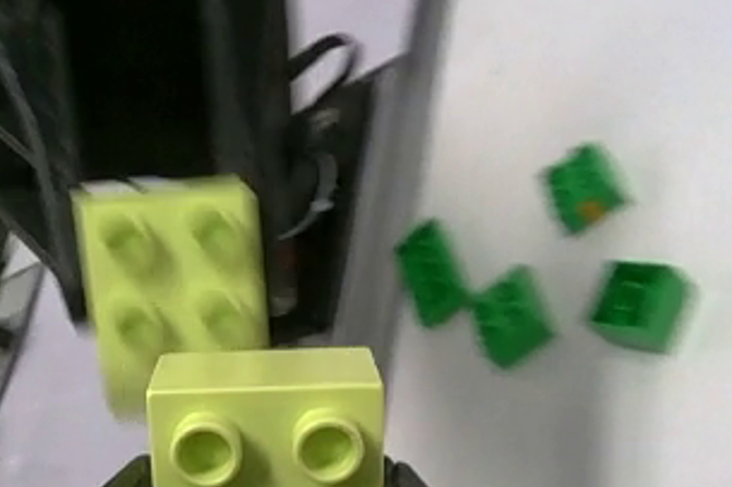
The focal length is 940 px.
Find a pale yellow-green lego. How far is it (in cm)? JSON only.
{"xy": [176, 250], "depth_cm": 17.4}
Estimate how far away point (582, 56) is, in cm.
51.6
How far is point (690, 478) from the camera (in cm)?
36.3
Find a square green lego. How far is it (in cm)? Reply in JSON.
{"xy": [265, 437], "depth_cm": 12.6}
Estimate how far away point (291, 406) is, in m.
0.124
